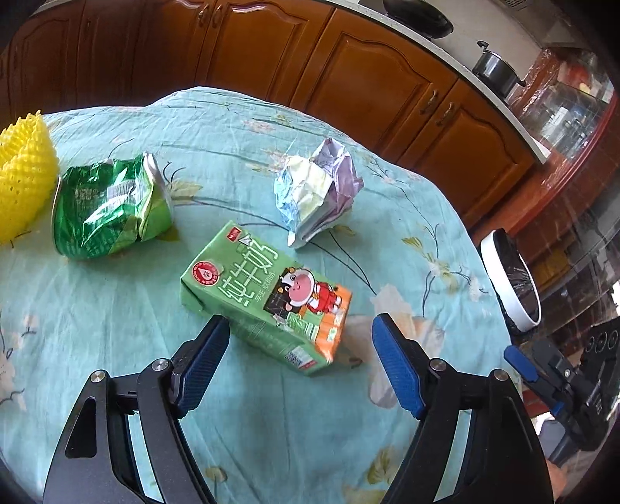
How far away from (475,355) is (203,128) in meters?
0.386

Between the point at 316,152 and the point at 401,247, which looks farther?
the point at 401,247

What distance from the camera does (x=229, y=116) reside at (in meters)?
0.261

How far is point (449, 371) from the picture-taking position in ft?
0.216

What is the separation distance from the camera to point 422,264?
230 millimetres

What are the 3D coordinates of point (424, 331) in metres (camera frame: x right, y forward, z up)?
(0.110, 0.181, -0.067)

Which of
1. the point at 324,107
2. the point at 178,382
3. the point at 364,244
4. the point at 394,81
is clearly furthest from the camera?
the point at 324,107

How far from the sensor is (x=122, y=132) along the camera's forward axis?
183mm

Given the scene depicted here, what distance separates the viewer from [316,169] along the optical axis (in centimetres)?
15.6

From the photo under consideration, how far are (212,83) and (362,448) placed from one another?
1129 millimetres

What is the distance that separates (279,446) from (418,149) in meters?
0.916

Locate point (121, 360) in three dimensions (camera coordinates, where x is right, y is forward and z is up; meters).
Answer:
(-0.095, 0.093, -0.057)

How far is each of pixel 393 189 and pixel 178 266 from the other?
272mm

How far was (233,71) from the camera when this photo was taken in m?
0.709

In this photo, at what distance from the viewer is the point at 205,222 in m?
0.163

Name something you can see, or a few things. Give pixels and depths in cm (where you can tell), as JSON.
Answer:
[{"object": "crumpled silvery wrapper", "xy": [318, 190], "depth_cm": 15.7}, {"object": "yellow foam fruit net", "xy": [23, 171]}, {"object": "crumpled green snack bag", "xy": [109, 206], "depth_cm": 11.0}, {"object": "pot", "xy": [496, 70]}, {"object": "teal flowered tablecloth", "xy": [97, 310], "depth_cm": 10.0}, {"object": "green milk carton", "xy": [267, 295], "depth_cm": 11.5}]

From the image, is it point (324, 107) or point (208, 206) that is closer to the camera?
point (208, 206)

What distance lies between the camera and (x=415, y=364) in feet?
0.241
